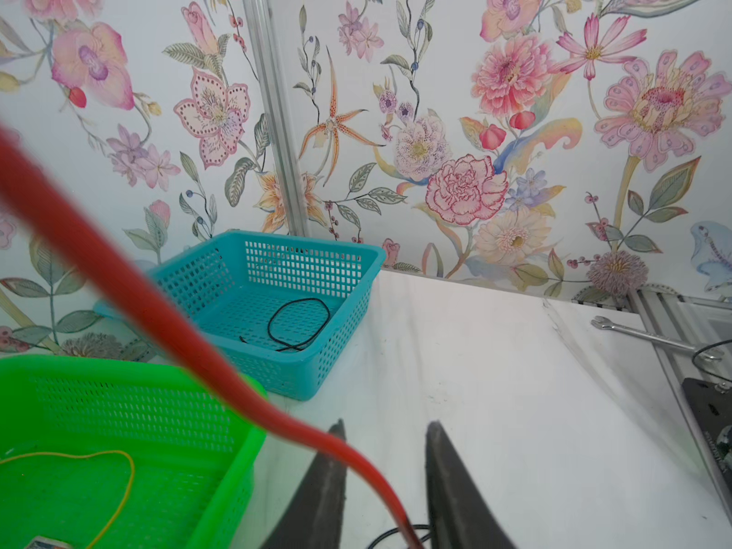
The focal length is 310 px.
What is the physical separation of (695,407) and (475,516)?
0.462 meters

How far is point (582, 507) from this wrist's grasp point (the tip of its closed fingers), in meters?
0.307

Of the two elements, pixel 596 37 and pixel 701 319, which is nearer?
pixel 596 37

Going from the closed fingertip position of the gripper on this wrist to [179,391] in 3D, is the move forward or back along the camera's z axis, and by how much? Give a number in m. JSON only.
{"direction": "forward", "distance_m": 0.230}

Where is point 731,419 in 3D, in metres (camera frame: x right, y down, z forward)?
(0.407, 0.151, 0.317)

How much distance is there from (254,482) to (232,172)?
524mm

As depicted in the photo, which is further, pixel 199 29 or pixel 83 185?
pixel 199 29

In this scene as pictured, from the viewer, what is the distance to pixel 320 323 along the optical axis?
528 millimetres

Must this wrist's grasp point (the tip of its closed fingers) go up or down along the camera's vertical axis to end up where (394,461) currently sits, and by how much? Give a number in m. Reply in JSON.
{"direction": "down", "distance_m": 0.138}

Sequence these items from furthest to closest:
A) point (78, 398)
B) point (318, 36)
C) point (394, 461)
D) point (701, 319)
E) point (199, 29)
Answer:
point (318, 36)
point (199, 29)
point (701, 319)
point (78, 398)
point (394, 461)

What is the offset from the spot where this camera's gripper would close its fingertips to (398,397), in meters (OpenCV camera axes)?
(0.037, 0.099, 0.300)

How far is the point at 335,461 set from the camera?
8.0 centimetres

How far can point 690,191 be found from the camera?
1.455 ft

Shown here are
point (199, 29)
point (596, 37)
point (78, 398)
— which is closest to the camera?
point (78, 398)

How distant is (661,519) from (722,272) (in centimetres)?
43.8

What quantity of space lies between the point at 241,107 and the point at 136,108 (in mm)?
199

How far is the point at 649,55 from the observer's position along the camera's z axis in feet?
1.315

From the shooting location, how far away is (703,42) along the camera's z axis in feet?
1.222

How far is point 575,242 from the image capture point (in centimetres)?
54.7

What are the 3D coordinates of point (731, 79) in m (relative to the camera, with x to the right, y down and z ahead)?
(0.495, -0.247, 0.375)

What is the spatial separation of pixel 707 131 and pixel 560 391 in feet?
1.370

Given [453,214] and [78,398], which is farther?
[453,214]

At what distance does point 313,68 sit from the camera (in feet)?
2.053

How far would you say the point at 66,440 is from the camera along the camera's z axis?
38.0 centimetres

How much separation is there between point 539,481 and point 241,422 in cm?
29.6

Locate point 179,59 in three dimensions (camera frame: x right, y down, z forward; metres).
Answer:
(-0.301, -0.329, 0.517)

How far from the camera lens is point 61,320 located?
0.436m
